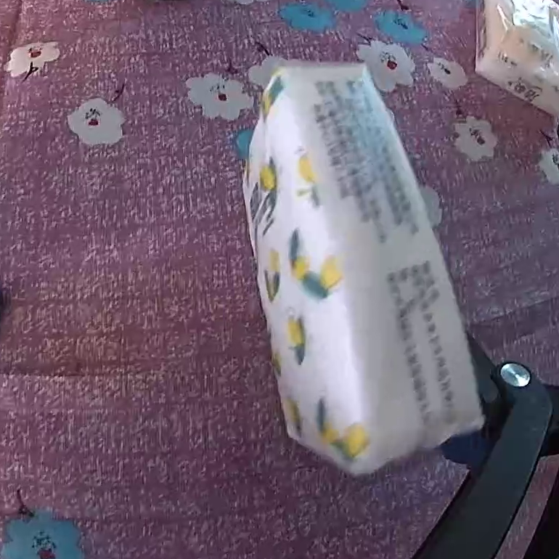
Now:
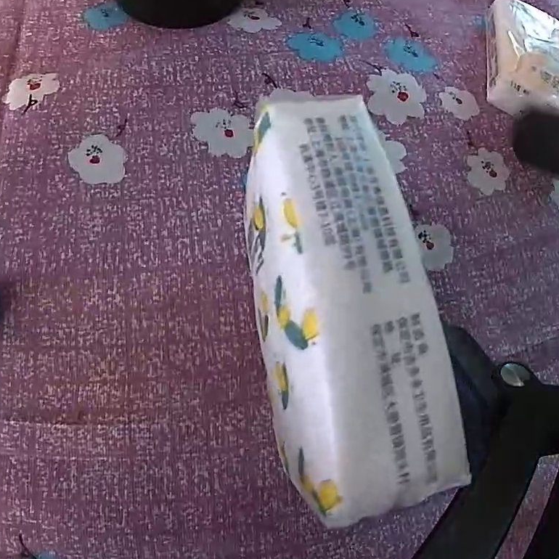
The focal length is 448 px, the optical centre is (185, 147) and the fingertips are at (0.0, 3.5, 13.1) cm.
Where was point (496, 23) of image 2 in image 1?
out of view
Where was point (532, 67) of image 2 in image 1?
[520, 40]
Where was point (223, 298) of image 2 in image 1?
[216, 253]
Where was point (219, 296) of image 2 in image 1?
[212, 251]
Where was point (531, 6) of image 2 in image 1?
out of view
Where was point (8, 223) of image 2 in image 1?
[9, 184]
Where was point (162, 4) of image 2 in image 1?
out of view
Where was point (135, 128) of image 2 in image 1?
[132, 92]
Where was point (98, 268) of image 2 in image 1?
[96, 224]
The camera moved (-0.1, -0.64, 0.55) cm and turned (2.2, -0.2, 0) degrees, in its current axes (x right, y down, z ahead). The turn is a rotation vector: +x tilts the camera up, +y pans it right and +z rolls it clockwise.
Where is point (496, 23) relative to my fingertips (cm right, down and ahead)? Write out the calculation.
Same point in image 1: out of view, so can't triangulate
Depth ~ 15.8 cm
Right of the camera ~ 13.8 cm
Down from the camera ~ -5.5 cm
Offset = (right, down, depth) - fingertips = (13.8, -5.5, 15.8) - (0.0, 3.5, 13.1) = (13.8, -9.0, 2.7) cm
Between the fingers? no
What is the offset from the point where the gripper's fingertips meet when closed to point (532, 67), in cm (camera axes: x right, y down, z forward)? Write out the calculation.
Same point in image 1: (520, 40)
Lens distortion: too large to triangulate
Depth ~ 13.6 cm
Right of the camera ~ 13.8 cm
Down from the camera ~ -3.2 cm
Offset = (right, down, depth) - fingertips = (13.8, -3.2, 13.6) - (0.0, 3.5, 13.1) = (13.8, -6.7, 0.5) cm
Between the fingers? no
